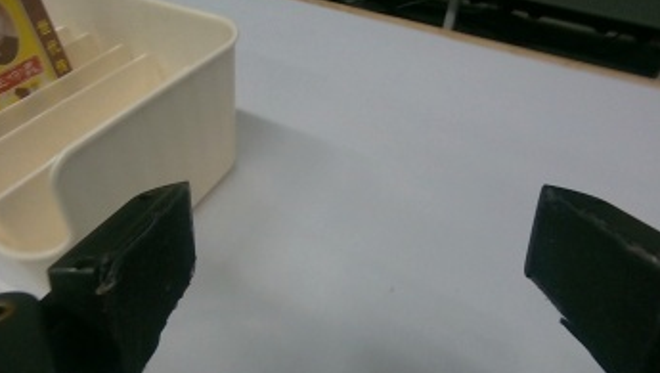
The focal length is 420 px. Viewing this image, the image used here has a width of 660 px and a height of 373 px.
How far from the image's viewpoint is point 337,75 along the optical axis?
1.161ft

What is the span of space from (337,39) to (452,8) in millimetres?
1351

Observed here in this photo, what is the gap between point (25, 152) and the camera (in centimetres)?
19.1

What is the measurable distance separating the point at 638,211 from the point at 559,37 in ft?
6.023

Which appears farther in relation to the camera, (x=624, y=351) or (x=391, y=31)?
(x=391, y=31)

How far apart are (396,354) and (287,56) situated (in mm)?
275

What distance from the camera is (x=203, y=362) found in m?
0.183

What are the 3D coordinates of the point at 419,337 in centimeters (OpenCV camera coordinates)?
(4.2, 7.1, 19.7)

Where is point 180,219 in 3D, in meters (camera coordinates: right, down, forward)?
(-0.031, 0.007, 0.085)

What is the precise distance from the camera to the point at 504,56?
38.7 cm

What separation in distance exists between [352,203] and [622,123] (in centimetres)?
23.1

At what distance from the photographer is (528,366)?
0.190 metres

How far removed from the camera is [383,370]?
0.608 feet

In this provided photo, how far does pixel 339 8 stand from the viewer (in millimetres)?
482

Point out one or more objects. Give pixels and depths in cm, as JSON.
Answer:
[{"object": "tray wall", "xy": [148, 138], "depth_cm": 17.3}]

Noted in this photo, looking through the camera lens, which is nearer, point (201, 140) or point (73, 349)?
point (73, 349)

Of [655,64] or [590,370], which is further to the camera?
[655,64]

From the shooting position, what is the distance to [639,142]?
308 millimetres
